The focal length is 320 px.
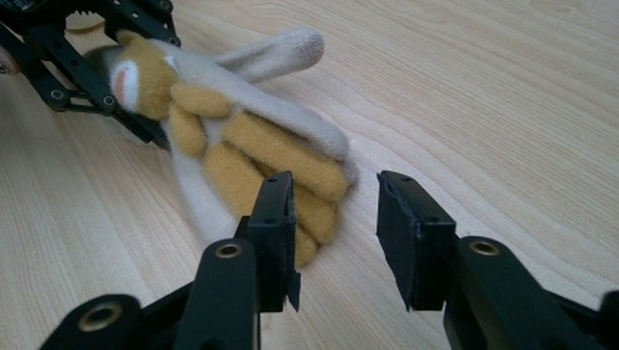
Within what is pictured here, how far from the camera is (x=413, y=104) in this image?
0.21 meters

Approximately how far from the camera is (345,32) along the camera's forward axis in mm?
254

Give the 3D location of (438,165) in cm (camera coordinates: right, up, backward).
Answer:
(7.5, 0.5, -18.4)

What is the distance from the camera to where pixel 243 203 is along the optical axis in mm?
154

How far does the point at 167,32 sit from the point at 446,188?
18.9 centimetres

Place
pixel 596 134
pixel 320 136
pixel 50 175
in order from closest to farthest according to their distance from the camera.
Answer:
pixel 320 136
pixel 596 134
pixel 50 175

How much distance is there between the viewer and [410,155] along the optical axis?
7.45 inches

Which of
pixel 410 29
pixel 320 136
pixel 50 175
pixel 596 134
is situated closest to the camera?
pixel 320 136

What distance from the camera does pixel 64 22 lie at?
0.565 ft

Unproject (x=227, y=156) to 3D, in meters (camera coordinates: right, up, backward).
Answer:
(-0.042, 0.009, -0.161)

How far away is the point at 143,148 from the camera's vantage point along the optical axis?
0.21 m

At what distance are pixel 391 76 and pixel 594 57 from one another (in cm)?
13.5

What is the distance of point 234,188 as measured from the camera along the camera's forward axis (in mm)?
157

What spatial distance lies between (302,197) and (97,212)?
0.13 meters

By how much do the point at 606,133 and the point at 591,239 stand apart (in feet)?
0.23

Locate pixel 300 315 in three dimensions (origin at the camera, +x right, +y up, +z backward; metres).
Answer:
(-0.004, -0.067, -0.150)

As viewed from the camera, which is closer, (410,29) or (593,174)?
(593,174)

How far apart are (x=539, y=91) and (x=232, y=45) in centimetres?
22.5

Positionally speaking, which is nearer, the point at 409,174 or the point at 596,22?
the point at 409,174

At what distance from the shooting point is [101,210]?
0.630ft

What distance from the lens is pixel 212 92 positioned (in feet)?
0.52

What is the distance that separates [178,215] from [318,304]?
0.10 m

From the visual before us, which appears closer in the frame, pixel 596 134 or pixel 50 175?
pixel 596 134
